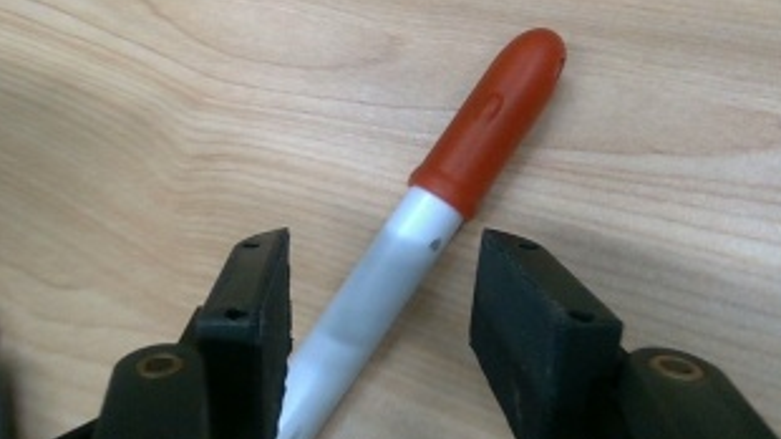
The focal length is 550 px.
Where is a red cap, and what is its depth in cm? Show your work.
Location: (490, 124)
Opposite edges: (441, 197), (549, 30)
Apparent size = √((549 - 441)² + (197 - 30)²) = 199 px
Physical size ≈ 4.6 cm
Depth = focal length × physical size / apparent size = 550 × 4.6 / 199 = 12.7 cm
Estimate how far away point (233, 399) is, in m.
0.075
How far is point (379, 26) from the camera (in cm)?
15.2
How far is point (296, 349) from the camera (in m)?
0.140
